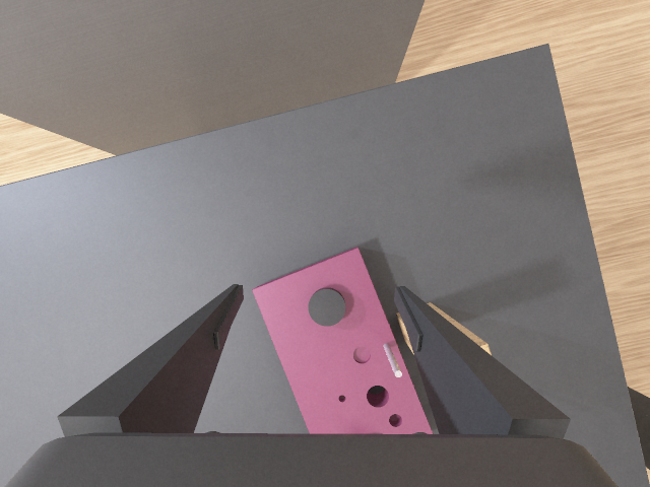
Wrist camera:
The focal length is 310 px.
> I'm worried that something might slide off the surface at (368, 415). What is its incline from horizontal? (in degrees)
0
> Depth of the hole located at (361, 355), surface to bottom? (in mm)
4
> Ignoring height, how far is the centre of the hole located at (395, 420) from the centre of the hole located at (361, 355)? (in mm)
69
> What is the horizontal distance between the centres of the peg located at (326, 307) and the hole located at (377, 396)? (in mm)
98
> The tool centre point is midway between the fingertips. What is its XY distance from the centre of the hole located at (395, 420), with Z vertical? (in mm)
161
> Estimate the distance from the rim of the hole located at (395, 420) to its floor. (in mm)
9
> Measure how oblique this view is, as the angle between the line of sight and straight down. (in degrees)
3
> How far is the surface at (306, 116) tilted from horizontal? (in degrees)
0
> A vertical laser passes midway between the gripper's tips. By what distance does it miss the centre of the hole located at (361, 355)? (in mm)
92
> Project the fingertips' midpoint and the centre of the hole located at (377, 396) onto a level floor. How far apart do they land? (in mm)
133
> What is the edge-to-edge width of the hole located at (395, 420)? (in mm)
12
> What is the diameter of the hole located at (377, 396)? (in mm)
21
